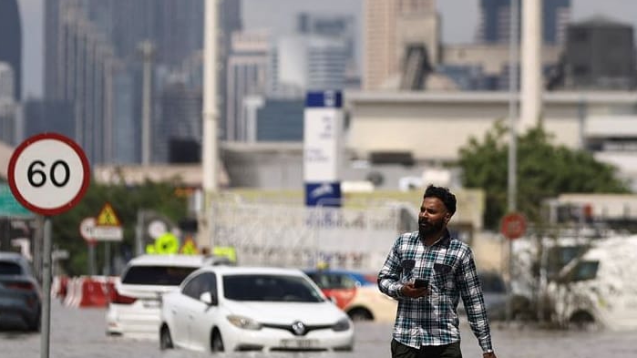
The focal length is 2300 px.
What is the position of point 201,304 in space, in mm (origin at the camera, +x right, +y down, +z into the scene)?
(-1555, 1677, 30697)

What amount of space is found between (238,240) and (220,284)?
3899 centimetres

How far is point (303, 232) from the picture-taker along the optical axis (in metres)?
66.2

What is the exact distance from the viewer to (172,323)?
31.7 metres

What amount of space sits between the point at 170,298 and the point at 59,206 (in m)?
11.9

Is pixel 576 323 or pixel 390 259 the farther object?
pixel 576 323

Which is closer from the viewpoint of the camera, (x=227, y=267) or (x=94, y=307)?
(x=227, y=267)

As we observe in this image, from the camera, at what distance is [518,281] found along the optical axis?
4496cm

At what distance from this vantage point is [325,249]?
6524 cm

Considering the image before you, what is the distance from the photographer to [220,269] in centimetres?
3092

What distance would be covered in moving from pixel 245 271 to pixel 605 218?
47.0 meters

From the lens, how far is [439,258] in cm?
1412

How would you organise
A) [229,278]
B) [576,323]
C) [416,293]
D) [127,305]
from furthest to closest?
[576,323], [127,305], [229,278], [416,293]

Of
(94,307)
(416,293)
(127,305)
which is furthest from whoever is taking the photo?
(94,307)

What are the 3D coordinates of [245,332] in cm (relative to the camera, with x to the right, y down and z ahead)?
(-94, 199, 2973)

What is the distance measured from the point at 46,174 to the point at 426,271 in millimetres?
6987

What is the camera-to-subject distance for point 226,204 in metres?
72.1

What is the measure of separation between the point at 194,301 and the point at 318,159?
36.8m

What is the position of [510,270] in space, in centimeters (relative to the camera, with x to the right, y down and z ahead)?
(375, 178, 4487)

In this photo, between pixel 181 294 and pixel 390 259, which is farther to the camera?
pixel 181 294

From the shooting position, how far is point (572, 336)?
129ft

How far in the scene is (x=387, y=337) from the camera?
38.1 metres

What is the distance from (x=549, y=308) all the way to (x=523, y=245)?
22.1ft
